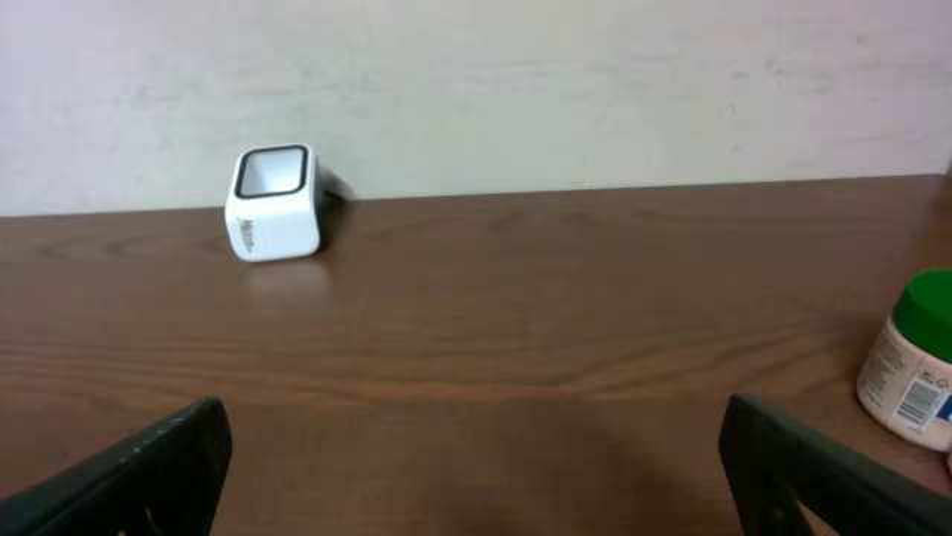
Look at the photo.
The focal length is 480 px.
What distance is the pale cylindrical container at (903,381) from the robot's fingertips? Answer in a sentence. The straight-line distance between the gripper tips and the pale cylindrical container at (903,381) is 29.3 cm.
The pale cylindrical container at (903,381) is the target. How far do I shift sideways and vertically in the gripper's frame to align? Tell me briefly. Go 23.7 cm right and 9.6 cm down.
